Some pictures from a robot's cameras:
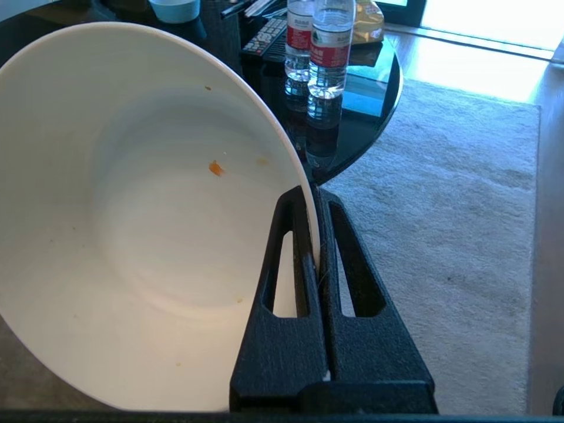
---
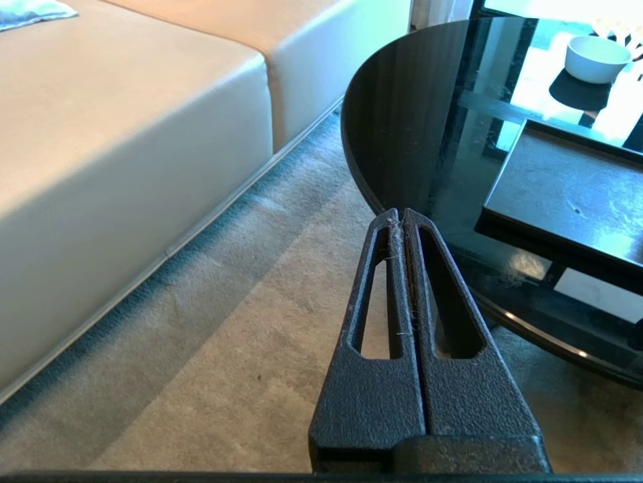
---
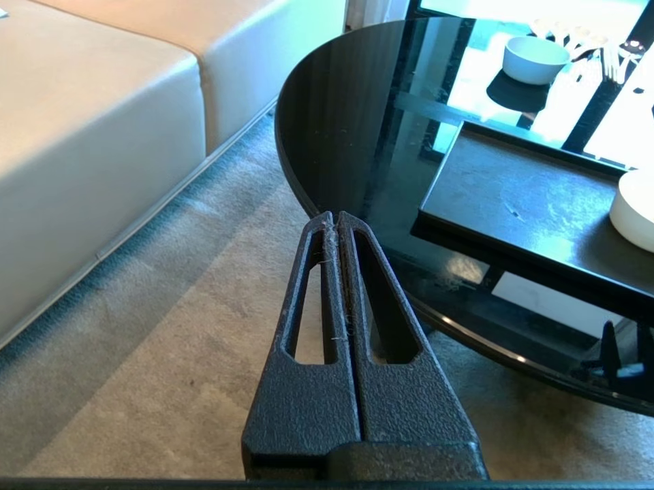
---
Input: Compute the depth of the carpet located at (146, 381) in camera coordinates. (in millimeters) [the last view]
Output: Estimated at 834 mm.
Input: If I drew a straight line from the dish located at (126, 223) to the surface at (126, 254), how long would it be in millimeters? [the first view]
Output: About 14 mm, straight-line.
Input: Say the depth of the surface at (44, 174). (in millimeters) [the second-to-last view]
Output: Looks like 634 mm.
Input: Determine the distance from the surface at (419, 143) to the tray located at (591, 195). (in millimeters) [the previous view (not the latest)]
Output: 249 mm or so.
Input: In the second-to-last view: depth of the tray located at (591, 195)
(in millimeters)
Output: Looks like 560 mm.
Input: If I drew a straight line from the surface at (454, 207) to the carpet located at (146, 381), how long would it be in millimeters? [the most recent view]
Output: 648 mm
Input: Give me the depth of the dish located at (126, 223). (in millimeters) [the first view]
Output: Close to 167 mm.
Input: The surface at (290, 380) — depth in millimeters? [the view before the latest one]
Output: The camera is 867 mm from the surface at (290, 380).
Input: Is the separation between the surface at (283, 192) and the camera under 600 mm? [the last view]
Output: no
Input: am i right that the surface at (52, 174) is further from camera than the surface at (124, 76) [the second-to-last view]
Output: no
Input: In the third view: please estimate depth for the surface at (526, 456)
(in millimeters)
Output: About 824 mm.
